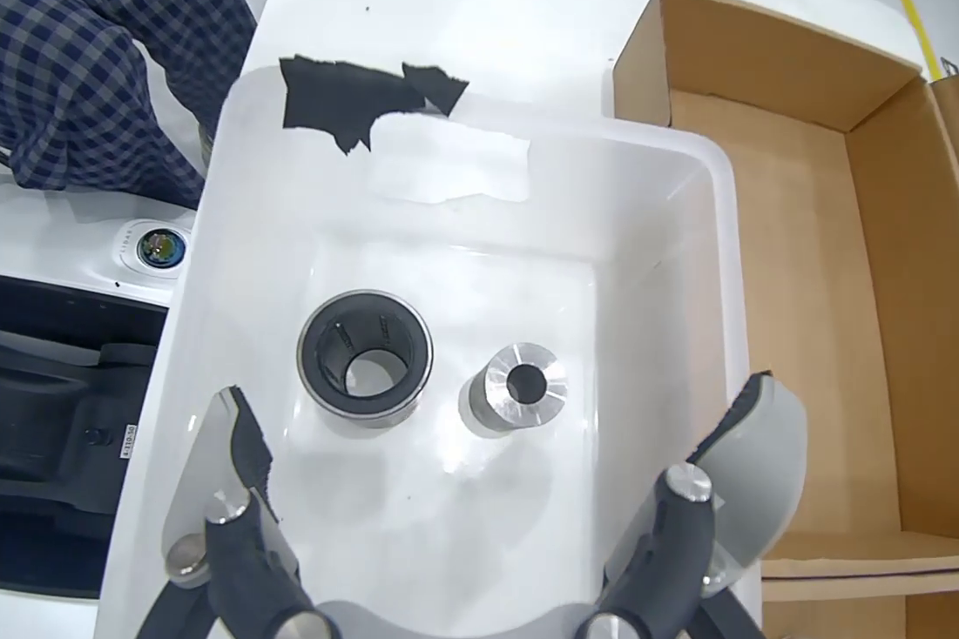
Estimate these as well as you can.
**Question:** If I drag the dark metal bearing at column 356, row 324 straight away from the metal cylinder at column 519, row 387, which way does it move in the image, right or left?
**Answer:** left

**Question:** If someone pokes the right side of the metal cylinder at column 519, row 387 from the camera's perspective, does it slide farther or closer with respect to the dark metal bearing?
**Answer:** closer

